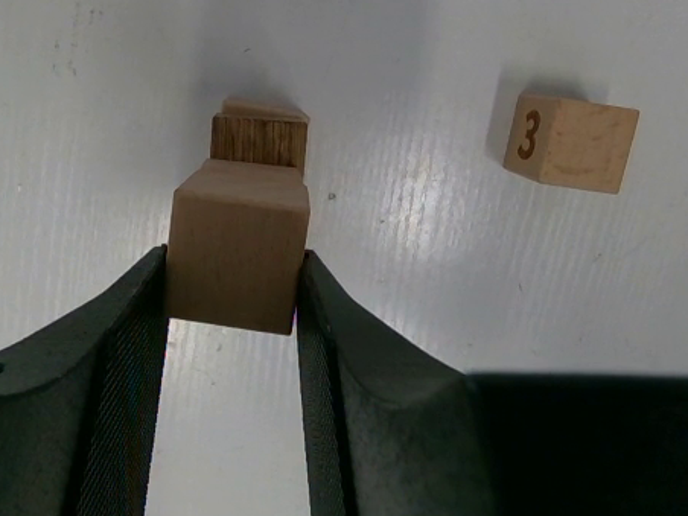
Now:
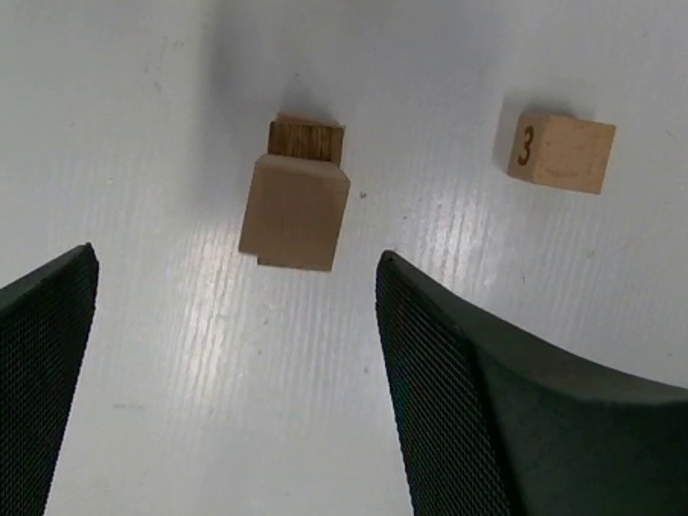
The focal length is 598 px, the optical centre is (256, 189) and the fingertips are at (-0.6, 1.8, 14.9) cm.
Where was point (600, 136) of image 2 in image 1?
[620, 123]
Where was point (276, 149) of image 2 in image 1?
[221, 153]
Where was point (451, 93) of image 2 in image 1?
[437, 69]
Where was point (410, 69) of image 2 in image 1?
[387, 40]
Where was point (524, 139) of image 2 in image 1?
[526, 126]
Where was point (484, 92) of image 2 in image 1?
[477, 66]
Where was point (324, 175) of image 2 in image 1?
[274, 205]
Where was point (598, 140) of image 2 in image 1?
[618, 129]
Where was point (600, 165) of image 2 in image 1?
[620, 160]
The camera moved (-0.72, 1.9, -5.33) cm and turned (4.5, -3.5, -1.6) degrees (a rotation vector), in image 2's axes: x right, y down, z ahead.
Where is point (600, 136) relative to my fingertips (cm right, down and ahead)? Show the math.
Same point in image 1: (620, 123)
Lens distortion: small
Without the rotation = (620, 123) rotated by (-4.5, 3.5, 1.6) degrees = (671, 180)
Shift in x = 671 - 600 = 71 px
Pixels from centre = 671 - 256 = 415 px
Depth = (focal length * move right - pixels from centre * move ahead) / shift = (598 * (-0.72) - 415 * (-5.33)) / 71 = (-430.56 - (-2211.95)) / 71 = 1781.39 / 71 = 25.1 cm
Right of the camera: about 14.6 cm
Down from the camera: about -2.3 cm
Offset = (right, down, depth) - fingertips = (14.6, -2.3, 25.1) - (-0.6, 1.8, 14.9) = (15.2, -4.1, 10.2) cm
Is that point where the fingertips would close? no
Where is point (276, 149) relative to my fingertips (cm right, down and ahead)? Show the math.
Same point in image 1: (221, 153)
Lens distortion: small
Without the rotation = (221, 153) rotated by (-4.5, 3.5, 1.6) degrees = (258, 200)
Shift in y = 200 - 149 = 51 px
Pixels from centre = 200 - 189 = 11 px
Depth = (focal length * move down - pixels from centre * move ahead) / shift = (598 * 1.9 - 11 * (-5.33)) / 51 = (1136.2 - (-58.63)) / 51 = 1194.83 / 51 = 23.4 cm
Right of the camera = (x - centre x) * depth / focal length = (276 - 256) * 23.4 / 598 = 0.8 cm
Down from the camera = (y - centre y) * depth / focal length = (149 - 189) * 23.4 / 598 = -1.6 cm
Offset = (right, down, depth) - fingertips = (0.8, -1.6, 23.4) - (-0.6, 1.8, 14.9) = (1.4, -3.4, 8.5) cm
Is that point where the fingertips would close? no
